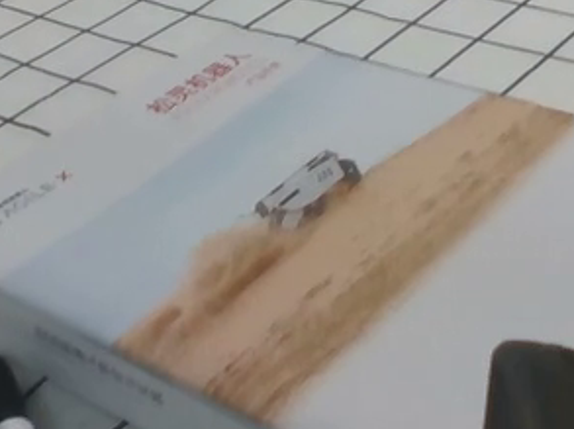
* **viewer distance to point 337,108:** 51 centimeters
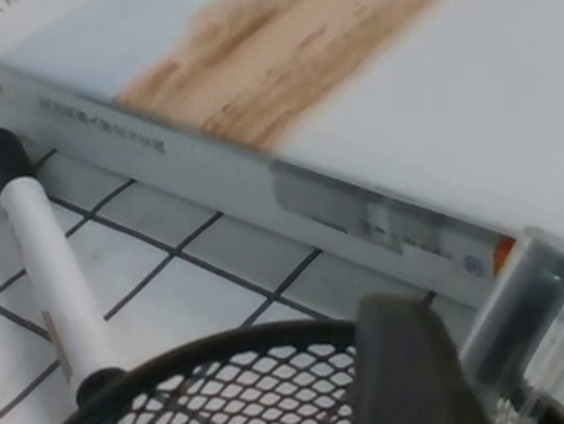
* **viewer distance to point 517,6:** 37 centimeters
